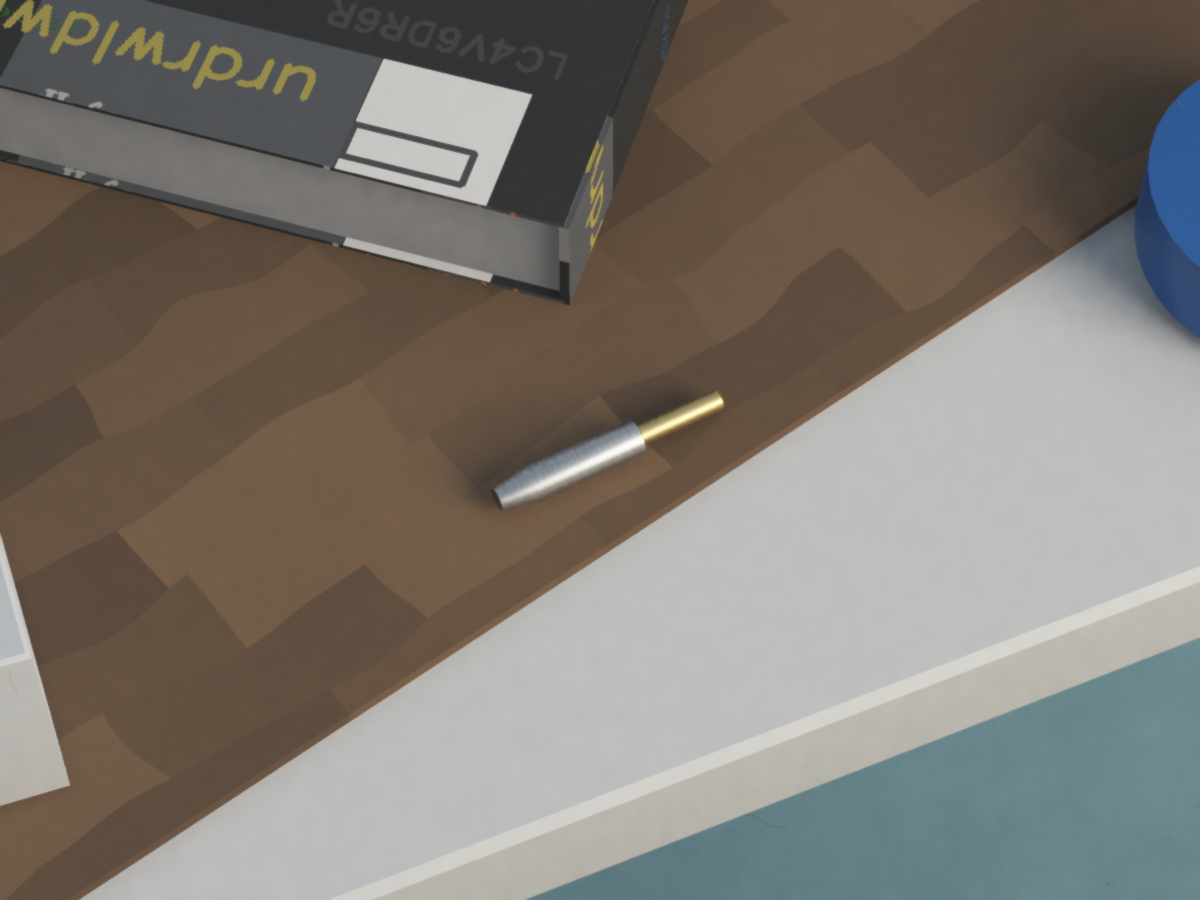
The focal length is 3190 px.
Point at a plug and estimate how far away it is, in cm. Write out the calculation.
Location: (597, 454)
Opposite edges: (495, 501), (722, 398)
Span in pixels = √((722 − 495)² + (501 − 398)²) = 249 px
Physical span ≈ 4.7 cm
Distance from the camera = focal length × physical span / span in pixels = 3190 × 4.7 / 249 = 60.2 cm
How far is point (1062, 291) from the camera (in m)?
0.62
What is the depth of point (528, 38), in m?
0.61
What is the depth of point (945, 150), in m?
0.63
